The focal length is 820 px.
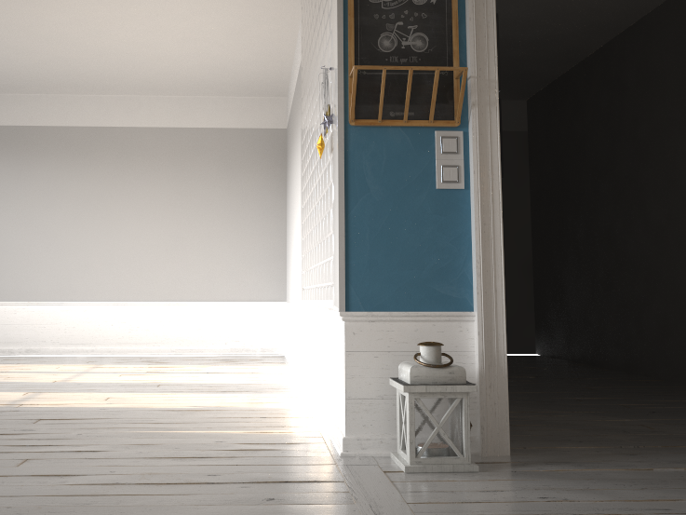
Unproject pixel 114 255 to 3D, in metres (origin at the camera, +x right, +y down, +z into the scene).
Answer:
(-2.61, -0.02, 9.33)

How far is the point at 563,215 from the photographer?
8.84 metres

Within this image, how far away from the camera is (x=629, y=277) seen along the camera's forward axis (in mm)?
7361

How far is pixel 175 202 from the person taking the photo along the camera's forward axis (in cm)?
943

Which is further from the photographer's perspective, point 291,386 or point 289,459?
point 291,386

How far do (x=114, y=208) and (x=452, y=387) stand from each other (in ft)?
22.7

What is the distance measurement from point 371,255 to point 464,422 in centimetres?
79

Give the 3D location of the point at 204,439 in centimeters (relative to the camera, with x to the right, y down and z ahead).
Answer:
(-65, 84, 389)

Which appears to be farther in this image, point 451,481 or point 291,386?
point 291,386

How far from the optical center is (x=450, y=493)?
289 centimetres

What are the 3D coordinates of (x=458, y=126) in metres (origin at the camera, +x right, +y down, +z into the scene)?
(0.51, -0.58, 3.65)

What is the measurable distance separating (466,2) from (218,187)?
6186mm

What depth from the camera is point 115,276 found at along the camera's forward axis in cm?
932

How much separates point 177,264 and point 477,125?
6.34m

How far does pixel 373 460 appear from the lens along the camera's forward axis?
3.42 metres

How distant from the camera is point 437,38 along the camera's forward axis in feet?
12.0

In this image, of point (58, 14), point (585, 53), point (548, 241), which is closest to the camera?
point (58, 14)

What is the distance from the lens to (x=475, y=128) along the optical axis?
3602 mm

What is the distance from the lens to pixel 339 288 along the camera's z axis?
355cm

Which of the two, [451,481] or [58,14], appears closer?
[451,481]

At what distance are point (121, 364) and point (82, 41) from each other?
10.2ft

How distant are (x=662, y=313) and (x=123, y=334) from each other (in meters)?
5.63

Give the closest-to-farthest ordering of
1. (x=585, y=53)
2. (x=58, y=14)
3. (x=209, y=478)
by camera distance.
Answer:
(x=209, y=478) < (x=58, y=14) < (x=585, y=53)
